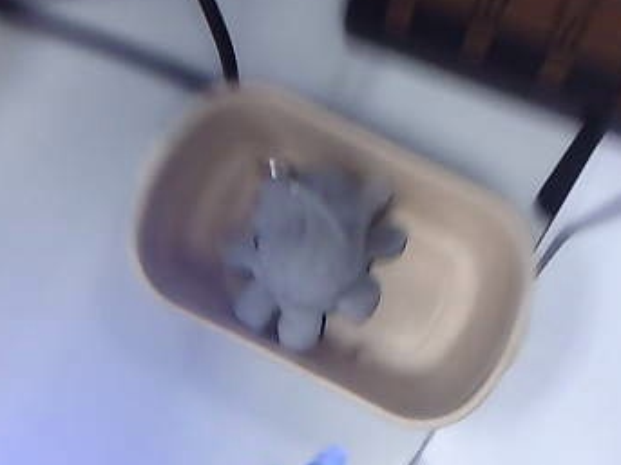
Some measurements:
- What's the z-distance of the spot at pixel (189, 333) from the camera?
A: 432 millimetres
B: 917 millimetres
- A
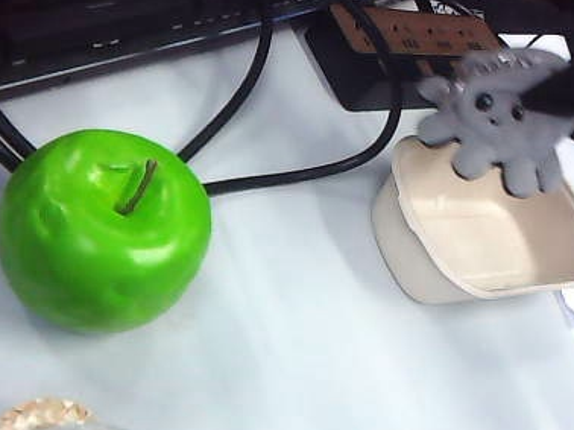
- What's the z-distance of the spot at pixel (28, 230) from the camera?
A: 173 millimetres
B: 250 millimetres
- B
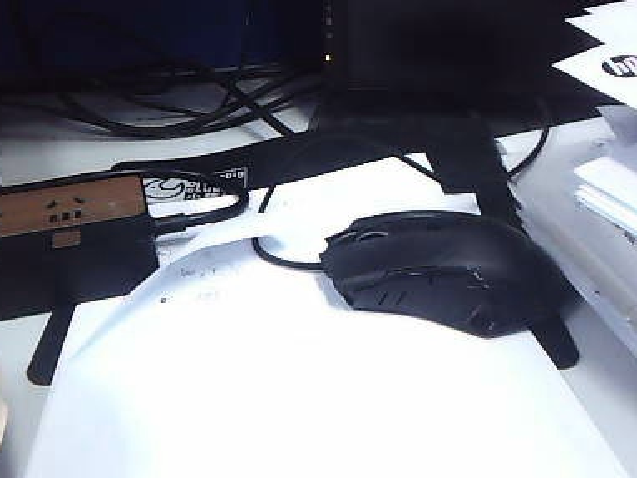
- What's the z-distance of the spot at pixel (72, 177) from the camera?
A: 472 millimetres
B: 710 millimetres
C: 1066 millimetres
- A
